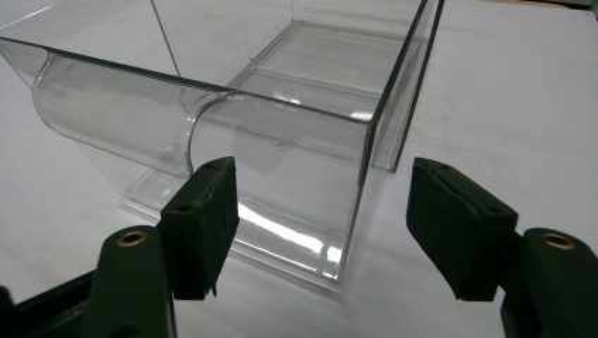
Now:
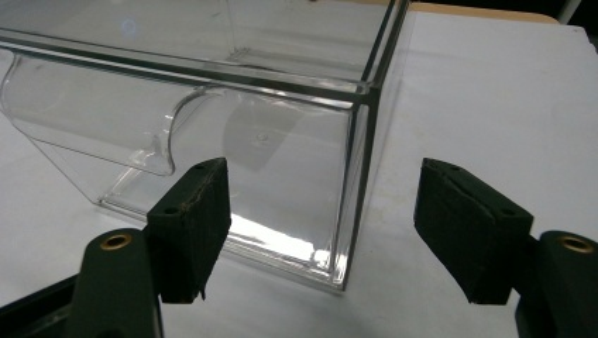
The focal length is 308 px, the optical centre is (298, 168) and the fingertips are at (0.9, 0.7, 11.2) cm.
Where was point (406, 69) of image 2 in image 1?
[438, 40]
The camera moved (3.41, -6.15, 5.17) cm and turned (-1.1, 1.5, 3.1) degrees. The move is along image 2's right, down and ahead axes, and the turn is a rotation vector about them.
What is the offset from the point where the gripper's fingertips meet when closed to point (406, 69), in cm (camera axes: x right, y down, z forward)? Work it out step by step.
Match in image 1: (438, 40)
Lens distortion: small
With the camera's turn undone = (438, 40) rotated by (1.1, -1.5, -3.1) degrees = (422, 27)
Disparity in y = 27 - 69 = -42 px
Pixels from centre = 27 - 168 = -141 px
Depth = (focal length × move down - pixels from centre × move ahead) / disparity = (308 × (-6.15) - (-141) × 5.17) / (-42) = (-1894.2 - (-728.97)) / (-42) = -1165.23 / (-42) = 27.7 cm
Right of the camera ≈ 9.8 cm
Down from the camera ≈ -9.0 cm
From the fingertips = (right, down, depth) - fingertips = (9.8, -9.0, 27.7) - (0.9, 0.7, 11.2) = (8.9, -9.7, 16.5) cm
Would the fingertips close on that exact spot? no
